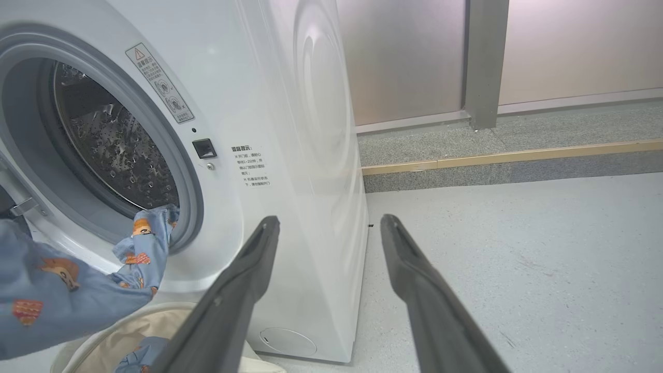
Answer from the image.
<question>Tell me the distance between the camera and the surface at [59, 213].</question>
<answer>Approx. 44.6 cm.</answer>
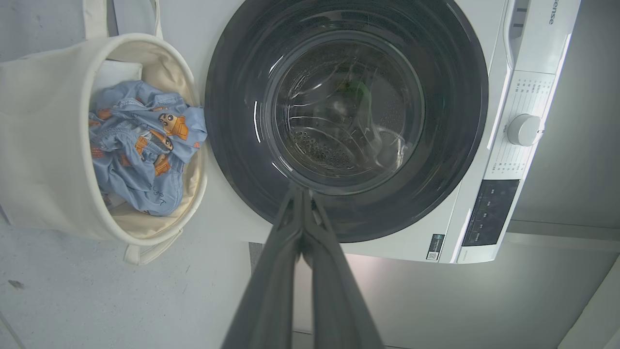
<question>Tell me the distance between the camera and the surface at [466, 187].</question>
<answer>Approx. 47.7 cm.</answer>
